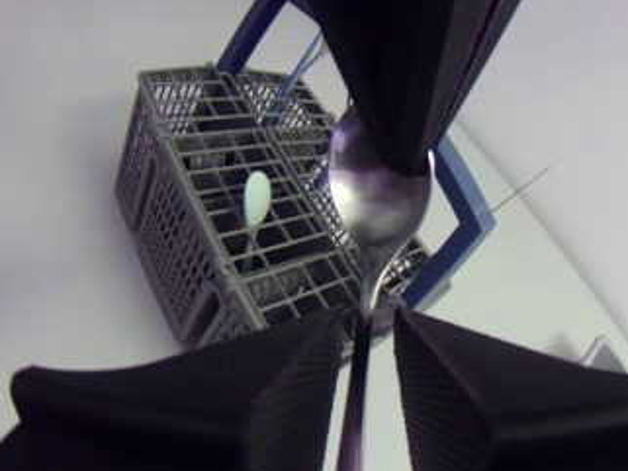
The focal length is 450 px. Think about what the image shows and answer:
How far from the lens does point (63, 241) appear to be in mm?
303

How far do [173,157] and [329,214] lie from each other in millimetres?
102

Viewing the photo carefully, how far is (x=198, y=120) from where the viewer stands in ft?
0.888

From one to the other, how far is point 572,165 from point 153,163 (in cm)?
67.0

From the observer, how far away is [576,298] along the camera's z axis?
2.043ft

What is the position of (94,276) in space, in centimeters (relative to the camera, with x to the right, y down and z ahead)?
(-16.3, 3.2, 30.1)

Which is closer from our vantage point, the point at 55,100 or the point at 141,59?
the point at 55,100

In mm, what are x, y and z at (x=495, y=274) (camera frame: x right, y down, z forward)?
(238, 55, 551)

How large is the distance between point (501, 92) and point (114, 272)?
0.700m

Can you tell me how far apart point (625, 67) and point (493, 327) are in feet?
1.578

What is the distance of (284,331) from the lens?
0.080 metres

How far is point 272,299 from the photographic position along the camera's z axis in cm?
22.8

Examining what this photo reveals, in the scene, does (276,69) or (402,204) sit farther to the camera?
(276,69)

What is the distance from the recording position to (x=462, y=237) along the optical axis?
7.56 inches

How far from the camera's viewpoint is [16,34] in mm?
385

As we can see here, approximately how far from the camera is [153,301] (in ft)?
1.035

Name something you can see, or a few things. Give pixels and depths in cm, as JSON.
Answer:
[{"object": "steel spoon", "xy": [376, 192], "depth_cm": 10.5}, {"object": "thin utensil", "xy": [525, 188], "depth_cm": 73.6}]

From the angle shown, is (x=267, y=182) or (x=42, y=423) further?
(x=267, y=182)
